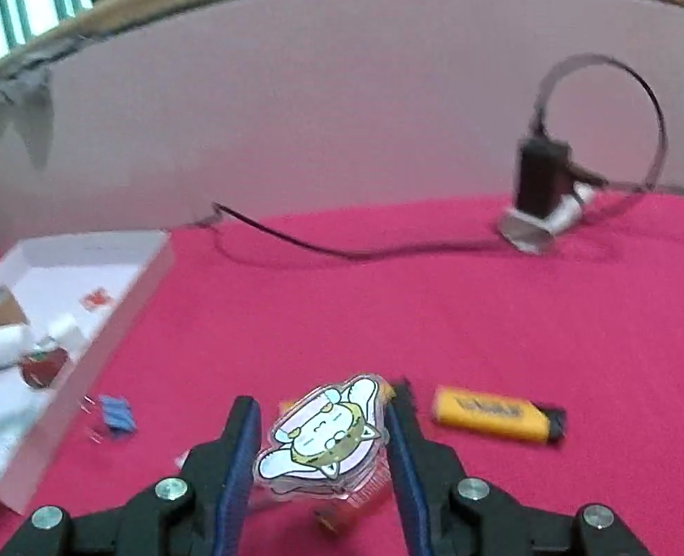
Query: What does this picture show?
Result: A dark two-fingered gripper holds a clear-edged piece with a cartoon animal on it above a bright pink surface, with a yellow and black object, a small blue item, an open box of items and a cable with a plug around it.
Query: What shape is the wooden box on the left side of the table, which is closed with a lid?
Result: The box on the left isn't closed with a lid; it is an open, pale, straight-sided box with items visible inside.
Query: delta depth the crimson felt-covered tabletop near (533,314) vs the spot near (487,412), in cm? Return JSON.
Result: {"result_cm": 7.5}
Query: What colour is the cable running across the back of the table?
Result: The cable is black.
